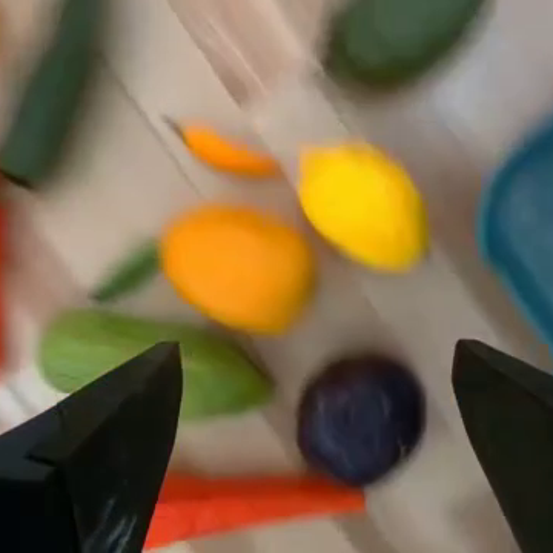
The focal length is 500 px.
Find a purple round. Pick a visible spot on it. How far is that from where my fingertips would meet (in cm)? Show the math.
Where the fingertips would meet: pixel (320, 364), depth ≈ 10.9 cm
Purple round: pixel (358, 418), depth ≈ 22.2 cm
Forward = object depth - fingertip depth = 22.2 - 10.9 = 11.3 cm
Right of the fingertips ≈ 2.8 cm
Down from the fingertips ≈ 4.3 cm
Distance = √(forward² + right² + down²) = √(11.3² + 2.8² + 4.3²) = 12.4 cm
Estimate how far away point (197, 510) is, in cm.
27.0
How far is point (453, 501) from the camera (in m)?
0.270
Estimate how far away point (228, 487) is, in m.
0.273
